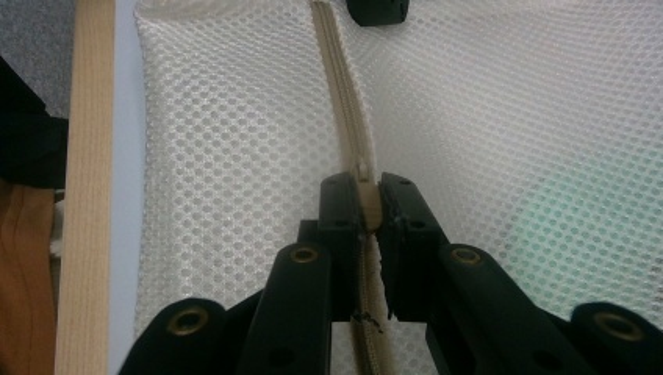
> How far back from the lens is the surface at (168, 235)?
5.1 in.
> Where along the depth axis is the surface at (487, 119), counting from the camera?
6.1 in.
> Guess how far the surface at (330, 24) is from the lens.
6.1 in.
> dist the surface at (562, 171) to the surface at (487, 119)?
1.5 in.
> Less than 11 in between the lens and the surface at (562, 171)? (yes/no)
Yes.
